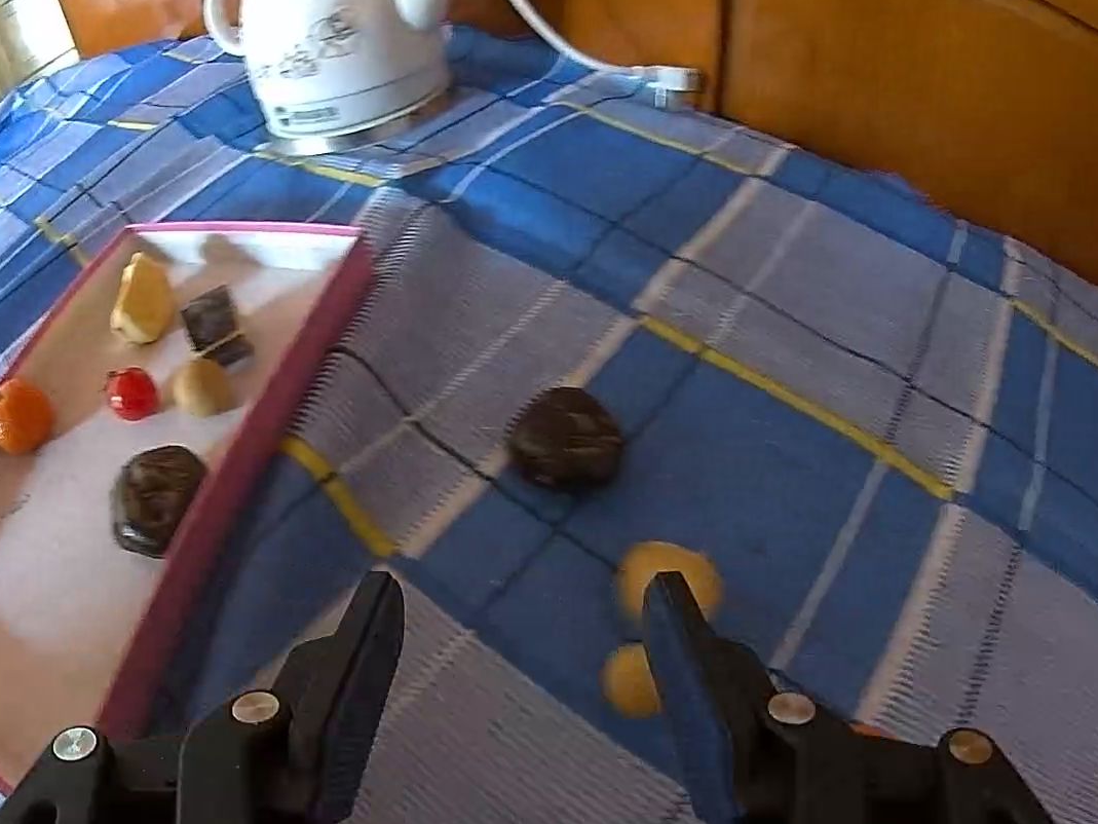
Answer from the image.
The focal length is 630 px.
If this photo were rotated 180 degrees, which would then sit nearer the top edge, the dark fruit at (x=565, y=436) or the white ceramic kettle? The dark fruit.
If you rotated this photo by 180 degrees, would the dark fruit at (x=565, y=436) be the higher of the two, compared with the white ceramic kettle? Yes.
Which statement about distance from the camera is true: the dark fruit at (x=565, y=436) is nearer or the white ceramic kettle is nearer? The dark fruit is nearer.
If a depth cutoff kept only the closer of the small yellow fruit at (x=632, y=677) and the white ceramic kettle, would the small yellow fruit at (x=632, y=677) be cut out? No.
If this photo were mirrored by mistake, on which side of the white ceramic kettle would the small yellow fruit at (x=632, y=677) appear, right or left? Left.
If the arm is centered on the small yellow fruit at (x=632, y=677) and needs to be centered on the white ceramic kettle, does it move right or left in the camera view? Left.
